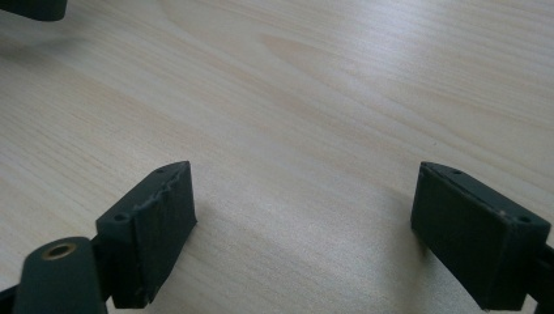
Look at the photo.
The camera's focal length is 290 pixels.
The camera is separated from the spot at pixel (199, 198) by 11.1 cm.
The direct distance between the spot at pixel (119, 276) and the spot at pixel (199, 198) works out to 5.1 cm.
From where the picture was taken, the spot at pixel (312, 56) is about 14.8 cm away.
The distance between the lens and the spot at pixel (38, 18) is 13.3 cm.
